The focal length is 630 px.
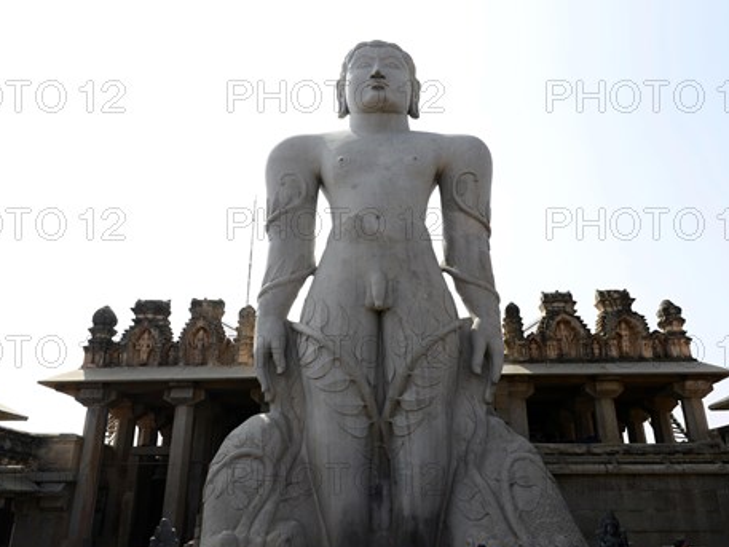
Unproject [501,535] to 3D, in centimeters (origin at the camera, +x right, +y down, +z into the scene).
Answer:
(175, 333, 797)

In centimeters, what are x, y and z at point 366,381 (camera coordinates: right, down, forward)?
(3, 152, 881)

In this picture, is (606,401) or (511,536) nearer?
(511,536)

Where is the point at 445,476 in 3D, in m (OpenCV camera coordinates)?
(1.13, 2.79, 8.64)

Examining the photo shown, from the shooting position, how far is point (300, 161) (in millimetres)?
10042

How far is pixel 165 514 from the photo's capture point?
17.9m

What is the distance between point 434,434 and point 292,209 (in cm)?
404

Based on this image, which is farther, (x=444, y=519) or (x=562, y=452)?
(x=562, y=452)

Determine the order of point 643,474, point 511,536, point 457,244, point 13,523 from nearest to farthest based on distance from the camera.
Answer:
1. point 511,536
2. point 457,244
3. point 643,474
4. point 13,523

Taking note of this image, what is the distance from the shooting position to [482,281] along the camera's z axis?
31.7ft

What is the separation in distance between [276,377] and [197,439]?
12.4 meters

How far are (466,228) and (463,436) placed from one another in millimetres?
3202

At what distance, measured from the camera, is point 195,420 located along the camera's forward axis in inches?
798

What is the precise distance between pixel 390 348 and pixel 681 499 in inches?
420

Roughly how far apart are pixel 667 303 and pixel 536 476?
53.9 feet

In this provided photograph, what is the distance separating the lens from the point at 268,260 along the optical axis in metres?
9.80

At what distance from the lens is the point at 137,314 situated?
879 inches

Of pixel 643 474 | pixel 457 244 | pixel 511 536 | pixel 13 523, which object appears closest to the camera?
pixel 511 536

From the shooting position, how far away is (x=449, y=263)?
32.6 ft

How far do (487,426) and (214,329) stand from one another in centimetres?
1372

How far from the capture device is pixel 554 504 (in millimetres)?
8301

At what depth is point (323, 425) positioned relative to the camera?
8.78m

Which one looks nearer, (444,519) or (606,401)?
(444,519)
